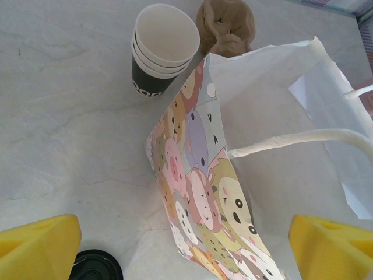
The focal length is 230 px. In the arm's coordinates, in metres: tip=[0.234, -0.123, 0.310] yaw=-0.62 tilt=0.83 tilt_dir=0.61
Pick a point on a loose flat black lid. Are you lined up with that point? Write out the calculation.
Loose flat black lid: pixel (96, 265)
Going straight down, the gripper lands at: (119, 219)
Offset right in the image ~ -0.028 m
Offset up in the image ~ -0.061 m
Image right, in the arm's axes = (cos(yaw), sin(yaw)) = (cos(-0.62), sin(-0.62)) = (0.814, -0.581)
Image up, in the arm's axes = (-sin(yaw), cos(yaw)) = (0.581, 0.814)
Move = offset right * image right + offset up * image up = -0.028 * (0.814, -0.581) + (-0.061) * (0.581, 0.814) = (-0.058, -0.033) m
Target = tip + move = (0.234, -0.123) + (-0.058, -0.033) = (0.176, -0.156) m
Distance to move = sqrt((-0.058)**2 + (-0.033)**2) = 0.067 m
Lined up (within 0.02 m)? 0.067 >= 0.02, so no
